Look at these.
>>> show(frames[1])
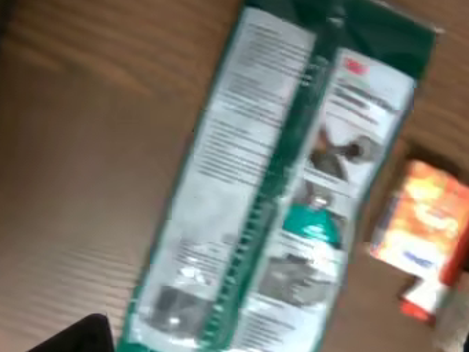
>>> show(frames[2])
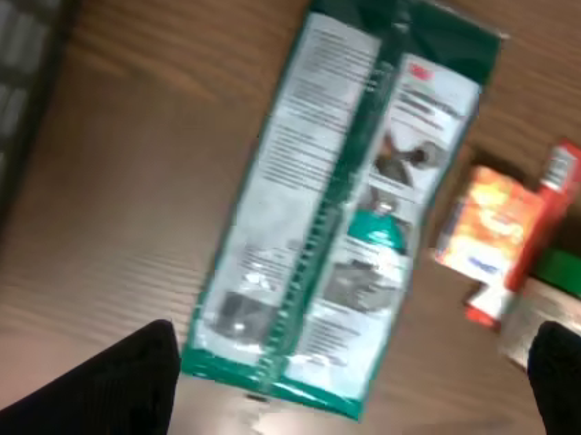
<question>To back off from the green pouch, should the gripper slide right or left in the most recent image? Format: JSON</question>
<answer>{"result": "left"}</answer>
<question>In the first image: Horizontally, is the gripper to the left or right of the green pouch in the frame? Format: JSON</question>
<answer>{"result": "left"}</answer>
